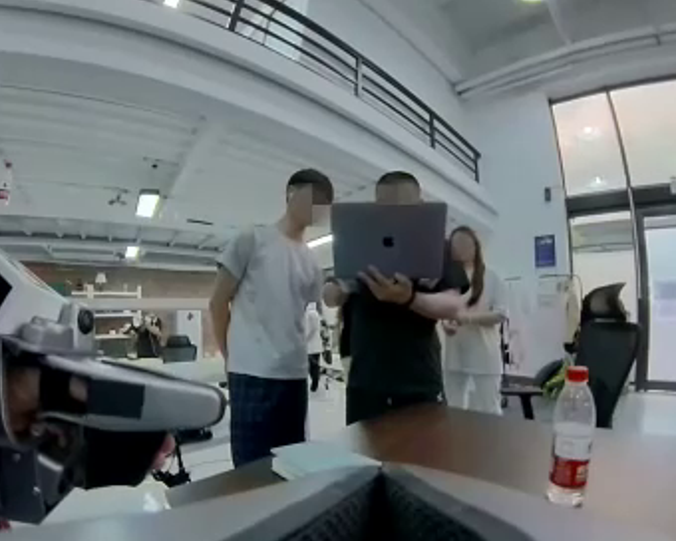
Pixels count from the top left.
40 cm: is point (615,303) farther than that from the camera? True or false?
True.

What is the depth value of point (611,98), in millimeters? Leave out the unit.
2941

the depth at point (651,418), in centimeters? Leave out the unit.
168.0

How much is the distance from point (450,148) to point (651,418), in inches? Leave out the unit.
153.7

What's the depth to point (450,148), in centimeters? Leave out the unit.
370.8

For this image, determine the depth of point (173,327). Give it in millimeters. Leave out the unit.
5497

